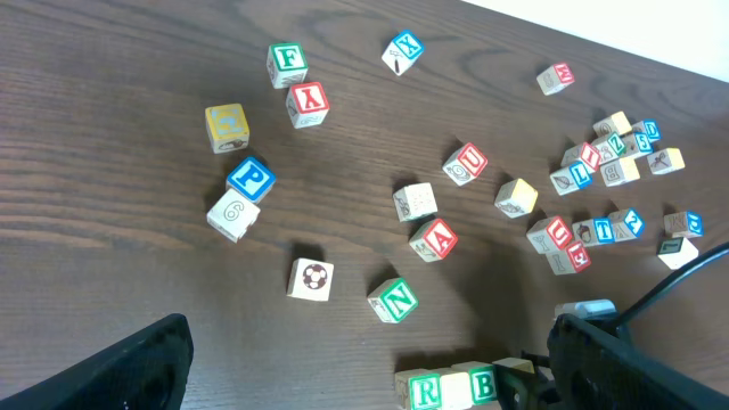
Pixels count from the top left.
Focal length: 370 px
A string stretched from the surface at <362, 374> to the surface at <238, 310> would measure 0.122 meters.
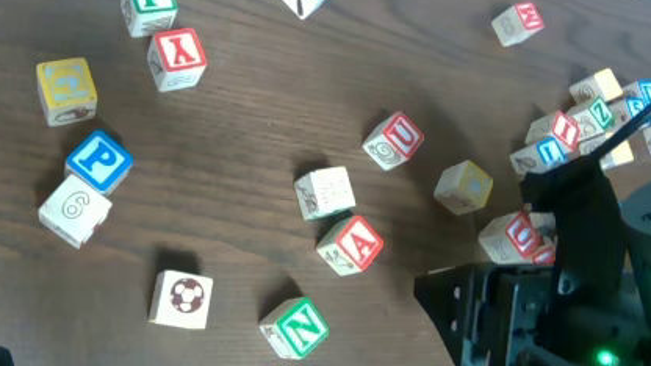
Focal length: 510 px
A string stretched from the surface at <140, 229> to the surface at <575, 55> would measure 0.513 meters.
